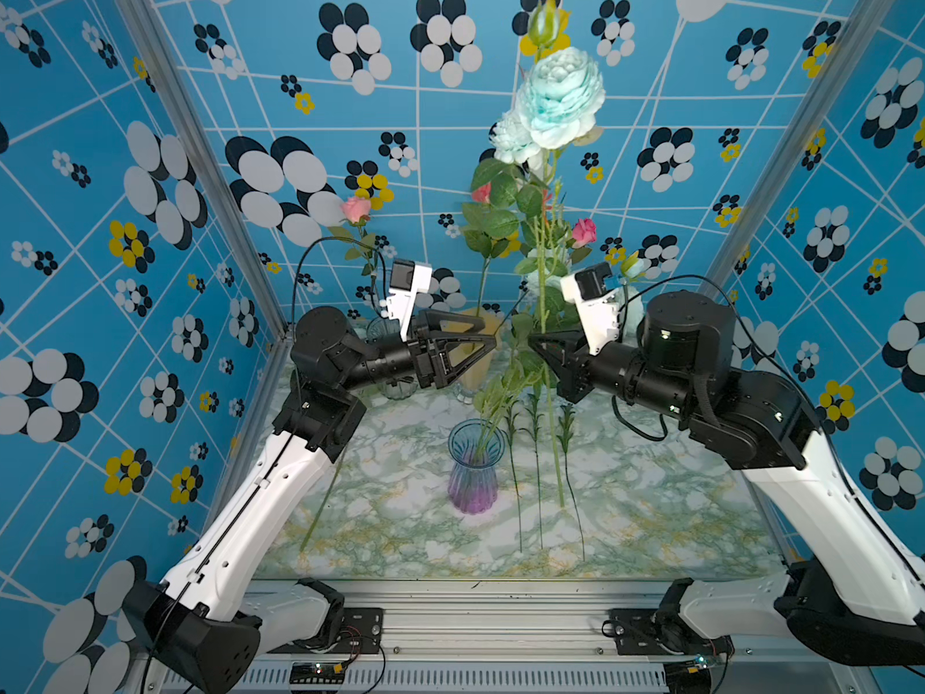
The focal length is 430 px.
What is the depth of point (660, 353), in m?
0.390
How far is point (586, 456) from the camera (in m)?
0.971
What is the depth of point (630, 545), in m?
0.850
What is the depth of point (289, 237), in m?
1.049
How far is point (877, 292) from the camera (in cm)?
70.4
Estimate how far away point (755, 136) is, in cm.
85.9
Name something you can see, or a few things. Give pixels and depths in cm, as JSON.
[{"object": "purple tinted glass vase", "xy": [477, 446], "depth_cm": 78.0}, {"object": "small pink rose stem", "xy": [584, 231], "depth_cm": 78.8}]
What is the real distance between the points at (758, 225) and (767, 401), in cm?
81.6
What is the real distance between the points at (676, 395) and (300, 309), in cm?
107.2
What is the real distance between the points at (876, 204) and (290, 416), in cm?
96.6
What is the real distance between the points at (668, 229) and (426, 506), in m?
0.860
